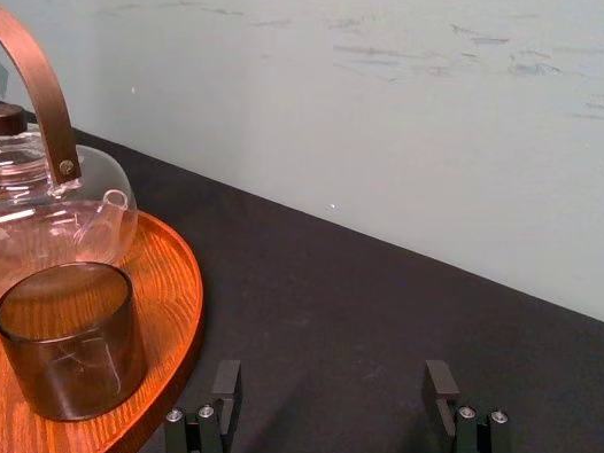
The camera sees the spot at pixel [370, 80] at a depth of 14.4 inches.
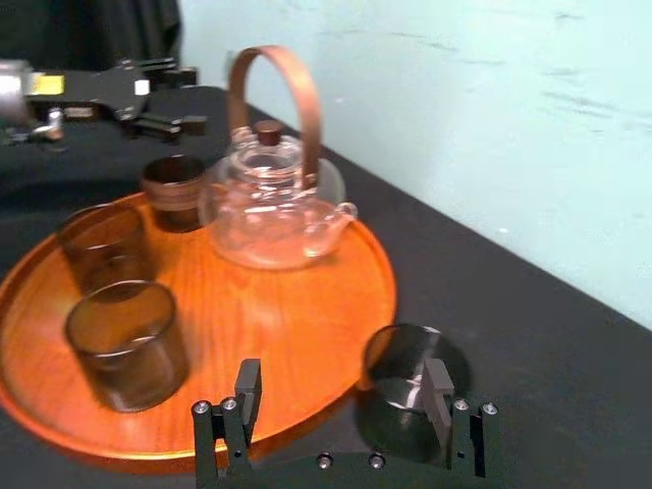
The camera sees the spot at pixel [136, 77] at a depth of 15.2 inches.
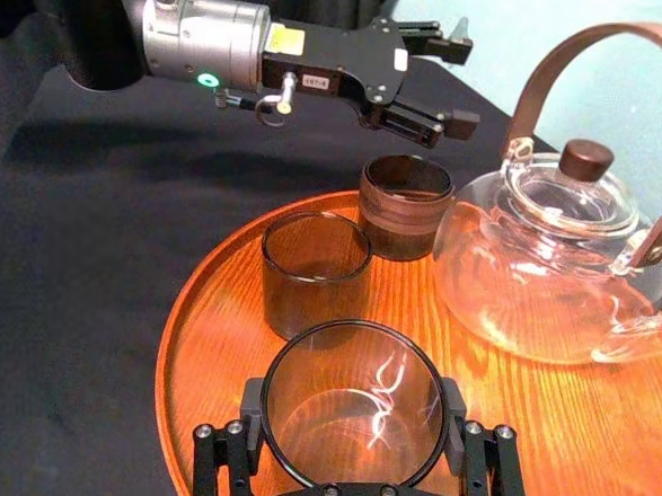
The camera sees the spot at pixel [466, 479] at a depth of 5.5 inches.
